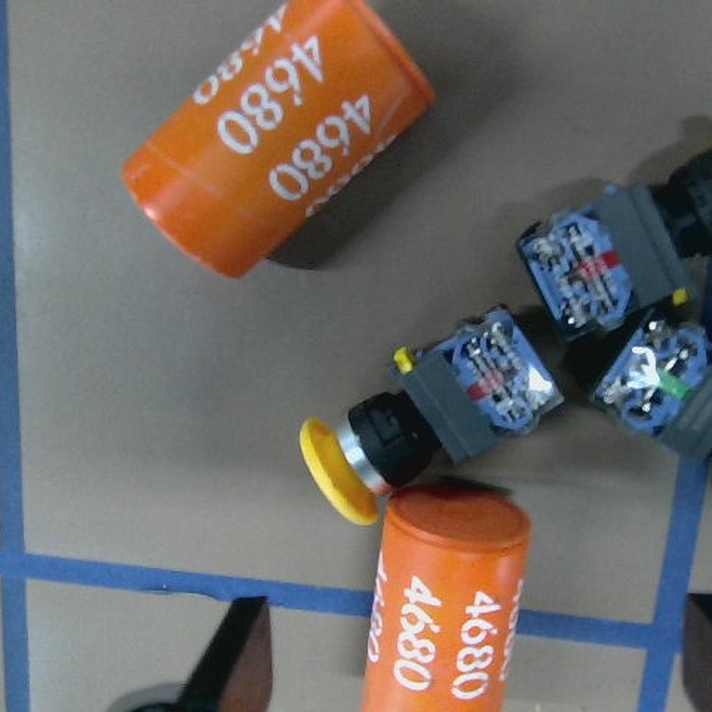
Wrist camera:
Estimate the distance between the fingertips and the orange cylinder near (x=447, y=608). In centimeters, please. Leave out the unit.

4.0

